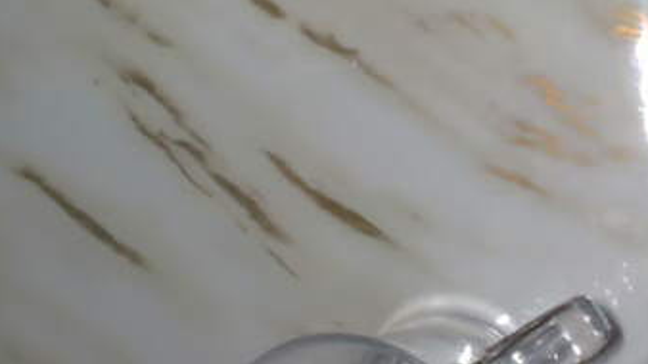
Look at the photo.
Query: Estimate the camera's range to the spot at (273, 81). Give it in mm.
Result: 399 mm
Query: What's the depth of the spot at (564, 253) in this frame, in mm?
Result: 347 mm
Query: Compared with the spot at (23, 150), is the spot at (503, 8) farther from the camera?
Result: no
